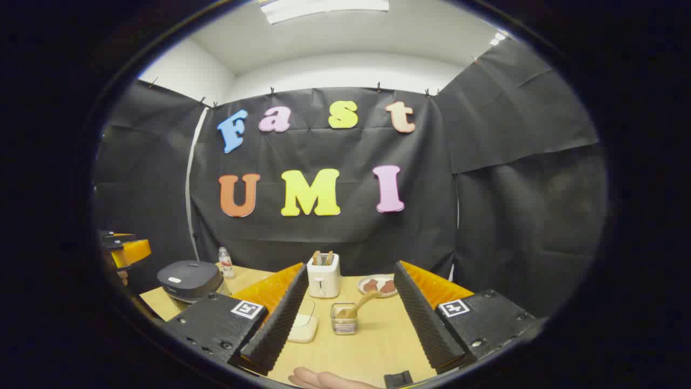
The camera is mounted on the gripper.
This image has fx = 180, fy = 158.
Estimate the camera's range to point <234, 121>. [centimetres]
102.1 cm
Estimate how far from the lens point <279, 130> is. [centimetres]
103.8 cm
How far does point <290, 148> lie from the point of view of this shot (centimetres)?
104.7 cm
